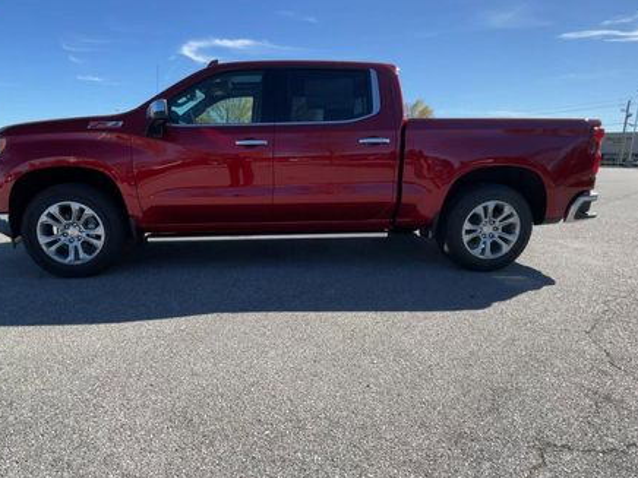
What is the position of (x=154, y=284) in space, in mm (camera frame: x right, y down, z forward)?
(-1572, 433, 3991)

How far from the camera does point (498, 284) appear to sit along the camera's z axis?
14.5 feet

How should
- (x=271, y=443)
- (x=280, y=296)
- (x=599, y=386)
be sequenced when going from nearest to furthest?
(x=271, y=443), (x=599, y=386), (x=280, y=296)

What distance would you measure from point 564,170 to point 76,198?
192 inches

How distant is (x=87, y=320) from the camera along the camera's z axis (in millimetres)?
3160

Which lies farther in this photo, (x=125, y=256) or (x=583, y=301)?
(x=125, y=256)

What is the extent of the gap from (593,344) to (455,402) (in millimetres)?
1376

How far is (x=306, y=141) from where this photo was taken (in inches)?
167

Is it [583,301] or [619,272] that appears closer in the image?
[583,301]

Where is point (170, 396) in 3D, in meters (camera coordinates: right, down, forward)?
(-0.80, 0.85, 2.28)

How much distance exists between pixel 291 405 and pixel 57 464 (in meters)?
1.11

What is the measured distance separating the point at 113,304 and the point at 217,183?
1.49m

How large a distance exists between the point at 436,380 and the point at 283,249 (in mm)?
3059

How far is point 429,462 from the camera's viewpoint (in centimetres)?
196

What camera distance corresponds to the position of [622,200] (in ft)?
40.6

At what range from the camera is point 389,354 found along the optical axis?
2910 millimetres

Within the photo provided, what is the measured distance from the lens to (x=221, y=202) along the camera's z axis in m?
4.23

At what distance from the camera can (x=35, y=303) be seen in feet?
11.3

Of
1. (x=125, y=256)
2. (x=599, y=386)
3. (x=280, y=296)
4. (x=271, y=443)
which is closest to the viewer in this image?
(x=271, y=443)

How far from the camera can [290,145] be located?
4.22 m

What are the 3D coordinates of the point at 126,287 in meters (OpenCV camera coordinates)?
(-1.81, 0.45, 3.89)

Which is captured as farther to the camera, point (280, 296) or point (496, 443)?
point (280, 296)

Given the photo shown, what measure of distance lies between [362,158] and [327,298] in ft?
4.76
